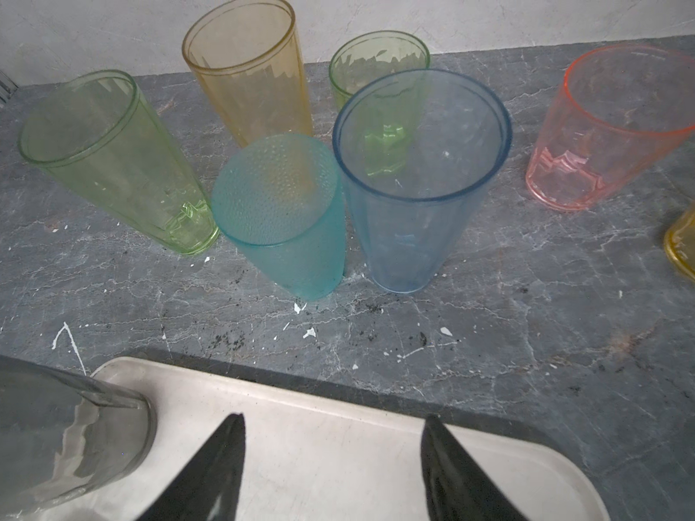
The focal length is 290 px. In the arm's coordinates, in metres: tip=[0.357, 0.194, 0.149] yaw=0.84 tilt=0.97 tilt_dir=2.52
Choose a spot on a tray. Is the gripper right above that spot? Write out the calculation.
Tray: pixel (331, 465)
Spot straight below the gripper: (357, 426)
Error right in the picture ≈ -0.020 m
Error up in the picture ≈ -0.022 m
Picture right, in the arm's axes = (cos(yaw), sin(yaw)) = (cos(0.84), sin(0.84)) = (0.667, 0.745)
Picture up, in the arm's axes = (-sin(yaw), cos(yaw)) = (-0.745, 0.667)
Move = error right · picture right + error up · picture up = -0.020 · (0.667, 0.745) + (-0.022) · (-0.745, 0.667) = (0.003, -0.030) m
Goal = tip + move = (0.357, 0.194) + (0.003, -0.030) = (0.360, 0.164) m
Length of the move = √(0.003² + (-0.030)²) = 0.030 m
Lined up (within 0.02 m)? 0.030 ≥ 0.02, so no
